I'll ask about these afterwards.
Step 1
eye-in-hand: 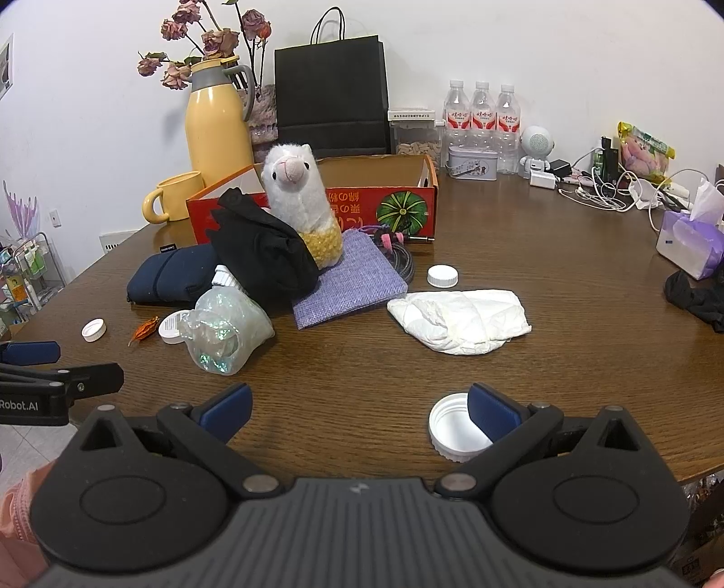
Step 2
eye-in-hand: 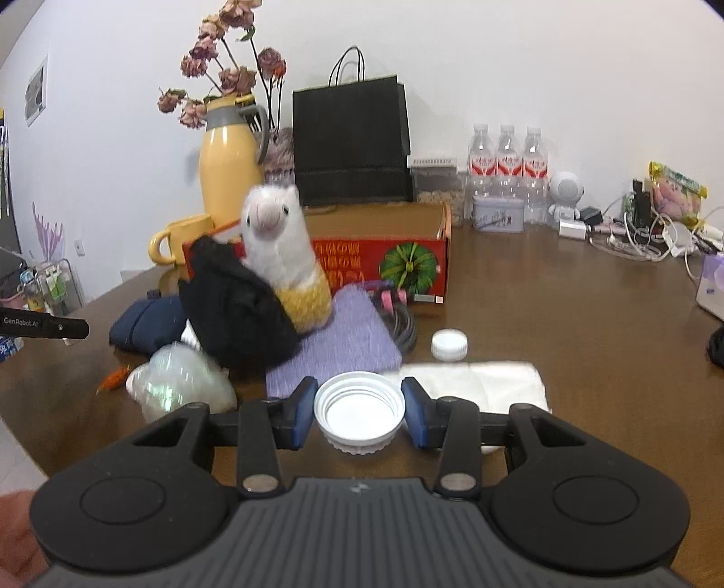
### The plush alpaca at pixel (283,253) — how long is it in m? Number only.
0.119

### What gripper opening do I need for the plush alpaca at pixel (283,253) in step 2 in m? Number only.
0.049

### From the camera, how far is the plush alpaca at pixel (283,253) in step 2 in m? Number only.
0.232

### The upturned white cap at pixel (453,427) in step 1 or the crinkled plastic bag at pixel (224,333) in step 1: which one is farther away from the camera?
crinkled plastic bag

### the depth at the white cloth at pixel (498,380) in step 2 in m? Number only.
0.208

